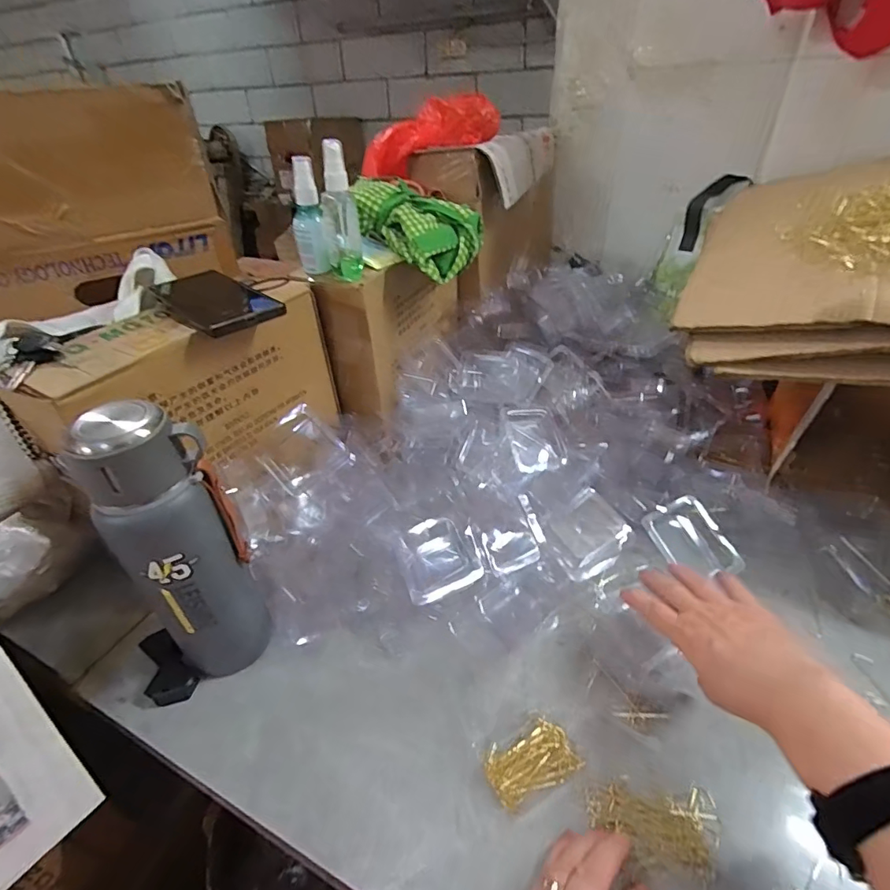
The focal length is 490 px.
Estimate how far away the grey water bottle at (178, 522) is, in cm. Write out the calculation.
Opposite edges: (99, 405), (251, 665)
Actual span ≈ 25.3 cm
Span in pixels = √((251 − 99)² + (665 − 405)²) = 301 px
Distance = focal length × actual span / span in pixels = 490 × 25.3 / 301 = 41.2 cm
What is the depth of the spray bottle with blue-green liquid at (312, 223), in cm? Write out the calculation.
Opposite edges: (295, 155), (316, 275)
Actual span ≈ 13.9 cm
Span in pixels = √((316 − 295)² + (275 − 155)²) = 122 px
Distance = focal length × actual span / span in pixels = 490 × 13.9 / 122 = 55.8 cm
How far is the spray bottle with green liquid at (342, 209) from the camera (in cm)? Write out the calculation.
Opposite edges: (328, 138), (352, 281)
Actual span ≈ 16.0 cm
Span in pixels = √((352 − 328)² + (281 − 138)²) = 145 px
Distance = focal length × actual span / span in pixels = 490 × 16.0 / 145 = 54.1 cm
